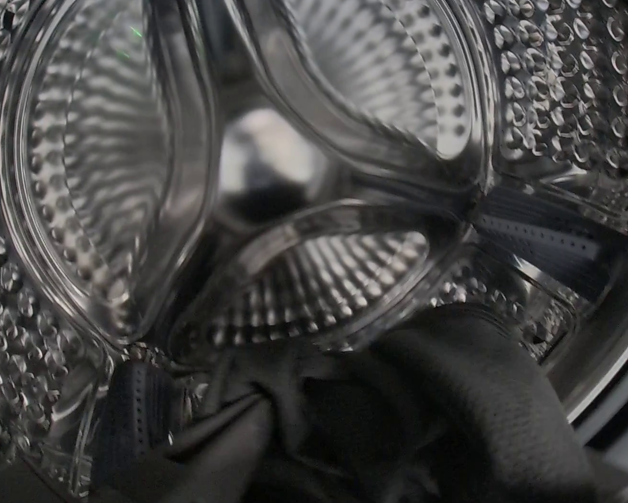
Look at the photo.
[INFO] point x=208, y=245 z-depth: 0.192 m
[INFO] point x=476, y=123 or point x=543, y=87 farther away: point x=476, y=123
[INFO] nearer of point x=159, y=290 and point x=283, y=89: point x=283, y=89
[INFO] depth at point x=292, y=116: 0.161 m
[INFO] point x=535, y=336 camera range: 0.167 m
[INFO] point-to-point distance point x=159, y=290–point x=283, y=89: 0.190 m
